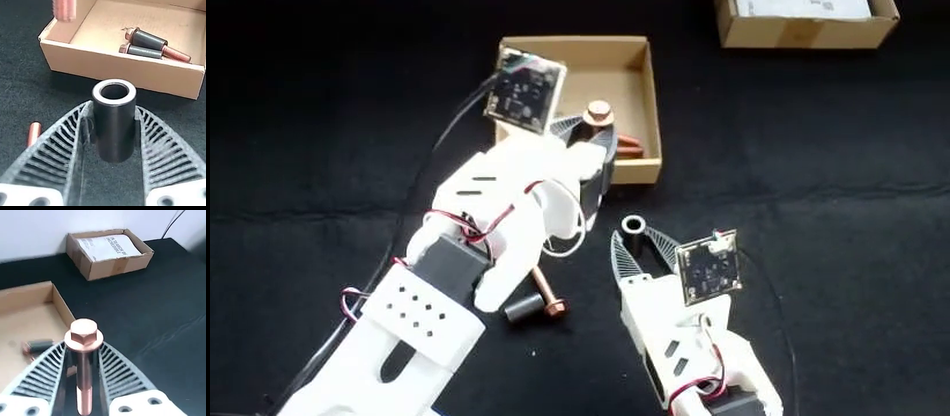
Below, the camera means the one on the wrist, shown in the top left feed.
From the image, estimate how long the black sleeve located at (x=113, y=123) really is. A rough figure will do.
Around 0.04 metres.
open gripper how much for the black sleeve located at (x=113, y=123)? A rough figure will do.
Around 0.02 metres.
